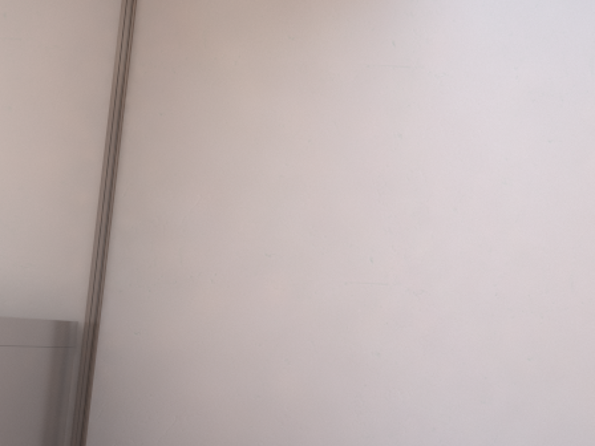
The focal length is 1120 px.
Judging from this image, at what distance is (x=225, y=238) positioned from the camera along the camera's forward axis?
4851mm

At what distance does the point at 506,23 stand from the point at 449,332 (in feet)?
4.15

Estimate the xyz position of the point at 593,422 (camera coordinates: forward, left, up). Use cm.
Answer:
(429, -111, -78)

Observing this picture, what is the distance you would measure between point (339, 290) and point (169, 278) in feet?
2.20

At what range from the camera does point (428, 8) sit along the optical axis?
15.4 feet

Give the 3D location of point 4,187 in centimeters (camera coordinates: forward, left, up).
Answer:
(437, 92, 11)

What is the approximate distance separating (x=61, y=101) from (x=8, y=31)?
1.24 feet

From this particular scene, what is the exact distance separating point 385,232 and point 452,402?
733mm

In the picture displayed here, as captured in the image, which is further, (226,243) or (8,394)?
(226,243)

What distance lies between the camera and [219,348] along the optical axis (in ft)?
15.8

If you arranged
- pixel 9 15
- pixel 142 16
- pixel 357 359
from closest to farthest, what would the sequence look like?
pixel 9 15, pixel 357 359, pixel 142 16

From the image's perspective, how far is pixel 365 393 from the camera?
15.1 feet

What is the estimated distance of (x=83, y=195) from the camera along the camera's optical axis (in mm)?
4823

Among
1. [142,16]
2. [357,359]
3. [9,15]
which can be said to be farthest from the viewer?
[142,16]

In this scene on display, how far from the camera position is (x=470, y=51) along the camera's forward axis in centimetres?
462

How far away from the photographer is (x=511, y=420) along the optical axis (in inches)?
173

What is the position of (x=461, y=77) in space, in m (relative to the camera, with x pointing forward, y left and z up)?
(4.62, -0.62, 0.59)

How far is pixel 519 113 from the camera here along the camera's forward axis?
4526 millimetres

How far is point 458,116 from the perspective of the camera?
4.60 meters

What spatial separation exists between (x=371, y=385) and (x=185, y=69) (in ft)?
4.87

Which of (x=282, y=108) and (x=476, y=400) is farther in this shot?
(x=282, y=108)

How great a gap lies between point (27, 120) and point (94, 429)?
1256mm

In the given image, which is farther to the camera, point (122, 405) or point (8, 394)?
point (122, 405)
